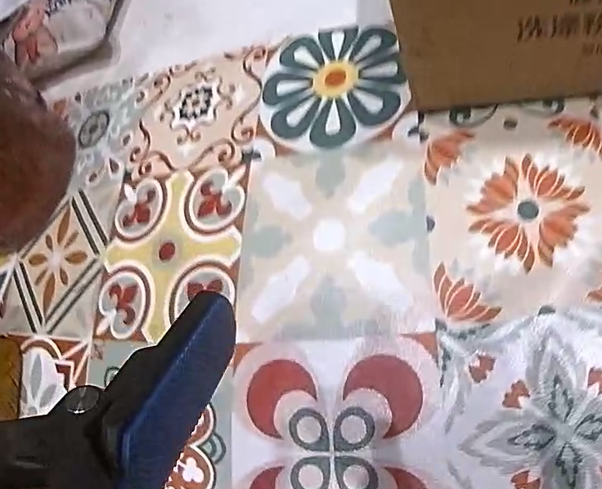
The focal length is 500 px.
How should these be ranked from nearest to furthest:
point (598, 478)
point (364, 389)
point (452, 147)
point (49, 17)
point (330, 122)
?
1. point (598, 478)
2. point (364, 389)
3. point (452, 147)
4. point (330, 122)
5. point (49, 17)

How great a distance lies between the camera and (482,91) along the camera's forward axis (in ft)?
0.737

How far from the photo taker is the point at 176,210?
0.281 metres

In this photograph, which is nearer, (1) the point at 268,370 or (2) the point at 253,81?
(1) the point at 268,370

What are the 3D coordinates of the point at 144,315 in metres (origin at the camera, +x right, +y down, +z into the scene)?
(-0.085, 0.039, 0.260)

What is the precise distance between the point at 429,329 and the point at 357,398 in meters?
0.042

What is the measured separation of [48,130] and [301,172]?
194 mm

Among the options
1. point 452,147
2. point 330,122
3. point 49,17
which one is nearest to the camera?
point 452,147

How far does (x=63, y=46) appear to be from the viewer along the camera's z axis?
1.205ft

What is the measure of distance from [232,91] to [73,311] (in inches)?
6.61

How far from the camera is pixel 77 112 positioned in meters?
0.363

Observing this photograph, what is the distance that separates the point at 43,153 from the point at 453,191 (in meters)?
0.268

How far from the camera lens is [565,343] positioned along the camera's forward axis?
0.594ft

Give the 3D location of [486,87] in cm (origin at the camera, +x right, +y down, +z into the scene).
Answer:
(8.8, -7.5, 22.1)

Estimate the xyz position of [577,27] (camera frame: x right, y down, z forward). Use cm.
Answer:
(11.5, -9.1, 17.5)

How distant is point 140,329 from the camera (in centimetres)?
25.8

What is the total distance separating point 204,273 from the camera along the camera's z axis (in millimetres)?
257

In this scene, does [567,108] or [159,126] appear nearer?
[567,108]

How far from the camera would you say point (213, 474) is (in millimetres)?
213

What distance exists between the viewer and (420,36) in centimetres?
19.6

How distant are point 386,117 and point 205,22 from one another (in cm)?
18.4

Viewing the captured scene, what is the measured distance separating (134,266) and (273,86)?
5.31 inches

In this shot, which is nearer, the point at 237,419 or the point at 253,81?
the point at 237,419
